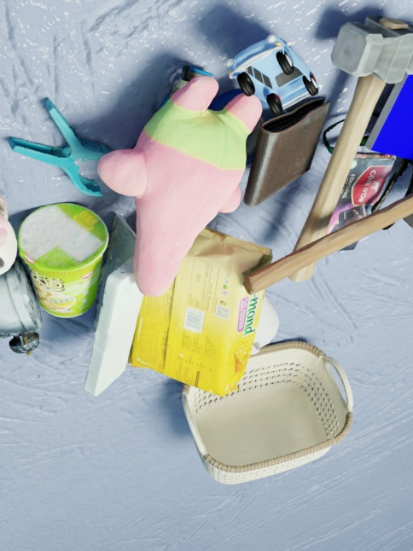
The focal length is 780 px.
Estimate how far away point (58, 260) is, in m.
0.845
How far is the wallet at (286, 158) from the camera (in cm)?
88.6
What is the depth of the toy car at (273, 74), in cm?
78.6
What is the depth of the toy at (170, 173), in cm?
82.0
